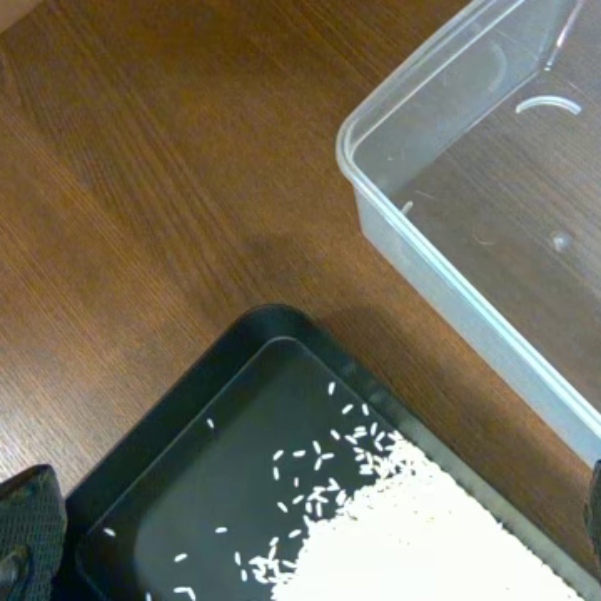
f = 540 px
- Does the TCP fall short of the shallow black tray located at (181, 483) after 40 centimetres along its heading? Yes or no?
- No.
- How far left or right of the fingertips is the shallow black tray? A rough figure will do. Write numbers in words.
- Left eight centimetres.
